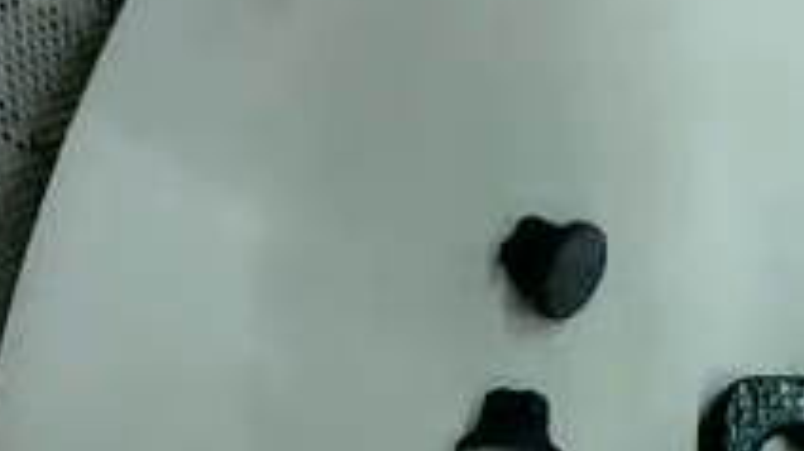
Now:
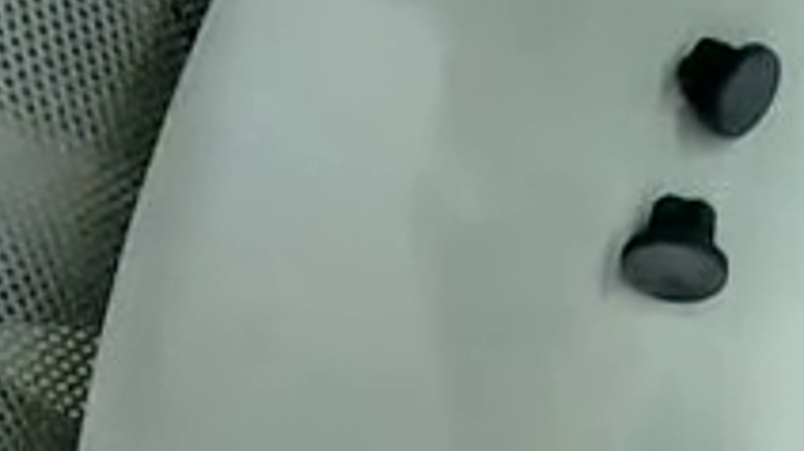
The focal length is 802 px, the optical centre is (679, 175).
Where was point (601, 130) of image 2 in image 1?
[429, 316]
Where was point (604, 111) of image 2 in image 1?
[430, 298]
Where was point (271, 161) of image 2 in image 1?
[109, 360]
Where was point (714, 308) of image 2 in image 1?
out of view
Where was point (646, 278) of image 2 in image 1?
out of view
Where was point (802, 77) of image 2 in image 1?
[632, 245]
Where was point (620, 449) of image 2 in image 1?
out of view
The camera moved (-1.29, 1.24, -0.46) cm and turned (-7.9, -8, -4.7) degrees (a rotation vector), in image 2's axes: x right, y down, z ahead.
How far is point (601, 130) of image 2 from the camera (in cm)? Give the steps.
In image 1: (429, 316)
Lens distortion: too large to triangulate
Estimated depth ≈ 15.9 cm
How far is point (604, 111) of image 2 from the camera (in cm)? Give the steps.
In image 1: (430, 298)
Lens distortion: too large to triangulate
Estimated depth ≈ 16.0 cm
